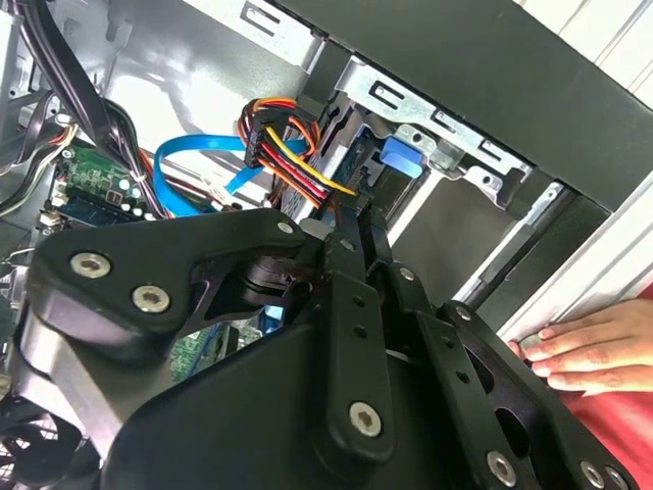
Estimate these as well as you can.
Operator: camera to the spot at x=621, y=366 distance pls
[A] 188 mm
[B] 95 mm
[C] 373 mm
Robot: [C]
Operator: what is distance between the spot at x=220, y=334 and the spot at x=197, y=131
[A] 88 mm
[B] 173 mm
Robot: [B]
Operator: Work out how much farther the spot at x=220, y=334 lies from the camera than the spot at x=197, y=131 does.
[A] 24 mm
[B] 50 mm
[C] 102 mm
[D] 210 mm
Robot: [B]
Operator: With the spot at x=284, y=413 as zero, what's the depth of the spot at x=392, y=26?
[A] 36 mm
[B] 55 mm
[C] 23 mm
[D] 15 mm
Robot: [B]
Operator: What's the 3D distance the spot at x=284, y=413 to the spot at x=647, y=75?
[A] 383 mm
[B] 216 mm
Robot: [A]
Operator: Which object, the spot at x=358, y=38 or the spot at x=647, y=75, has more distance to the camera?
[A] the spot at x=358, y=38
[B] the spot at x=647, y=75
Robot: [B]
